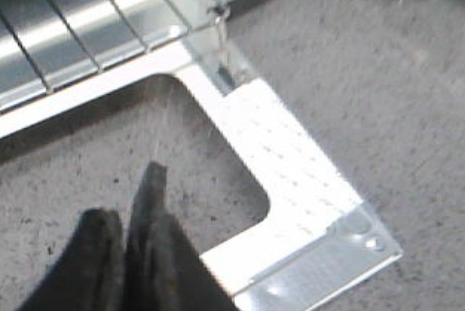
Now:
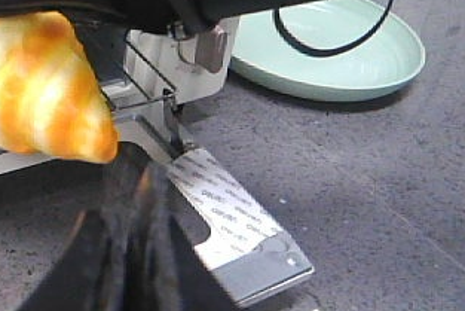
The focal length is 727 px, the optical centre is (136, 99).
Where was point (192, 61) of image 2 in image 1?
out of view
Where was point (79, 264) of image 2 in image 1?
on the gripper
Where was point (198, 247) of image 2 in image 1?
[250, 232]
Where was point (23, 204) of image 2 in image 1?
[38, 151]
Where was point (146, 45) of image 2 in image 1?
out of view
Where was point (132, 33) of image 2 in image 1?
out of view
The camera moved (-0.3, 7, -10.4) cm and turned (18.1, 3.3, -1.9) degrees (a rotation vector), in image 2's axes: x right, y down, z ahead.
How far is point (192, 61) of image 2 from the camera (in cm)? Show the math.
Same point in image 1: out of view, so can't triangulate
Depth by eye ≈ 47.0 cm
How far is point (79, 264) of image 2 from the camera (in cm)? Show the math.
Same point in image 1: it moves with the camera, so can't triangulate
Depth by eye ≈ 9.9 cm
